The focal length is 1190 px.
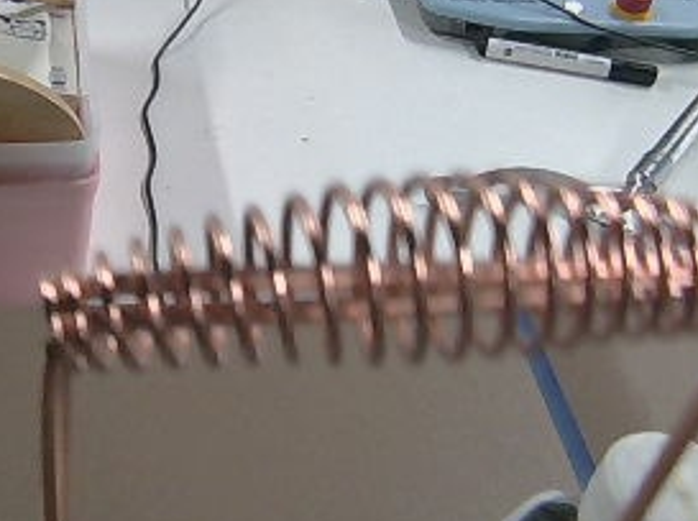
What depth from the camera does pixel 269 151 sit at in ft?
2.83

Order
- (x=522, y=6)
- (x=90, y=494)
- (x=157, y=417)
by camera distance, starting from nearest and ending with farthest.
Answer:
(x=90, y=494), (x=157, y=417), (x=522, y=6)

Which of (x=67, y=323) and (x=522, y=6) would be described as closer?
(x=67, y=323)

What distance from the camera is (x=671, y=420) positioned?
57.5 centimetres

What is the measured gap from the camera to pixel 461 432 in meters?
0.55

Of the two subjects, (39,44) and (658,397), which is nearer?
(658,397)

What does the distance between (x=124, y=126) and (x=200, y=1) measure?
7.79 inches

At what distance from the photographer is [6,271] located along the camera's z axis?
2.210ft

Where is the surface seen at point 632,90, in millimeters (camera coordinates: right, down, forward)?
(226, -138, 987)

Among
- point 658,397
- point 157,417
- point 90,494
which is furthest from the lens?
point 658,397

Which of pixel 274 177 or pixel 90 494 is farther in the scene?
pixel 274 177

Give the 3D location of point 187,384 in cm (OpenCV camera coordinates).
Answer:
(-7.3, 5.7, 54.4)

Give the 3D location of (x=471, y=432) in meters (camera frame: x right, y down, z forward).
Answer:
(0.053, 0.076, 0.550)

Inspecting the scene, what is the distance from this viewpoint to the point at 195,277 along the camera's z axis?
0.530 feet

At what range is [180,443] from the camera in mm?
518

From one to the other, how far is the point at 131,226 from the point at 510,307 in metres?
0.63

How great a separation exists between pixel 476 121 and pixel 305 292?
777 mm

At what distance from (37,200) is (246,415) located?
0.632 ft

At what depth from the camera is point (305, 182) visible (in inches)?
33.06

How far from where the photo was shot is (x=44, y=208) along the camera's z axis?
2.125 ft

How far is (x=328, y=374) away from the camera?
56.3 cm

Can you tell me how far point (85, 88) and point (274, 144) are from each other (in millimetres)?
203

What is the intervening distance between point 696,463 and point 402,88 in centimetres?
68.5
